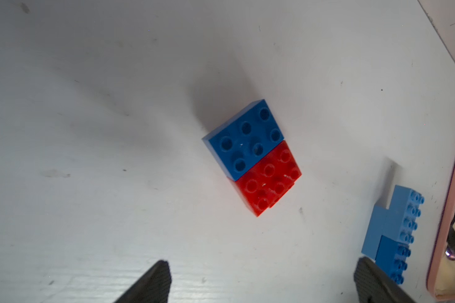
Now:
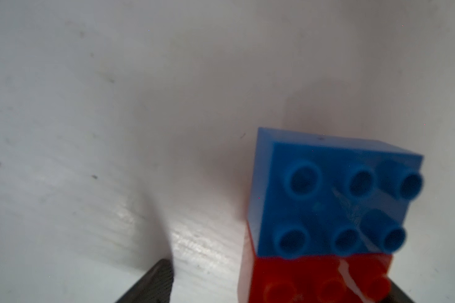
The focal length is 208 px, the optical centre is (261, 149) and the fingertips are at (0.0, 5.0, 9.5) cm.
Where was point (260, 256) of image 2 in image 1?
[235, 179]
